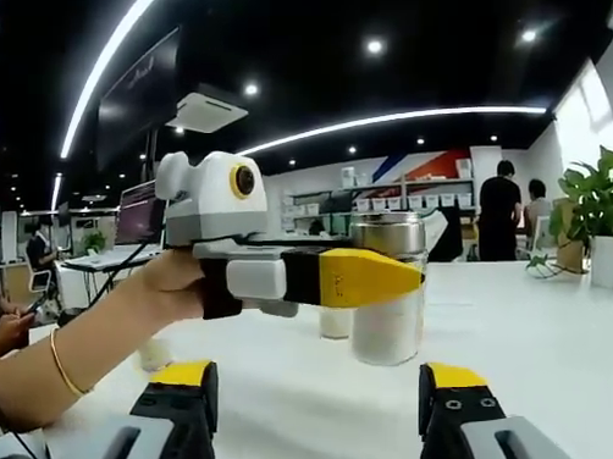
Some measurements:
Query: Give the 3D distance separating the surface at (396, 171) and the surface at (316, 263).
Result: 549.4 cm
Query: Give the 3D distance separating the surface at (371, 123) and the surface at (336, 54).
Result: 214.9 cm
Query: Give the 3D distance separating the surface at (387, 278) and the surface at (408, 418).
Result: 14.7 cm
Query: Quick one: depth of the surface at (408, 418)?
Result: 15.8 cm
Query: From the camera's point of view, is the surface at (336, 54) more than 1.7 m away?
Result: Yes
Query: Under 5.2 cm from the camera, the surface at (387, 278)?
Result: No
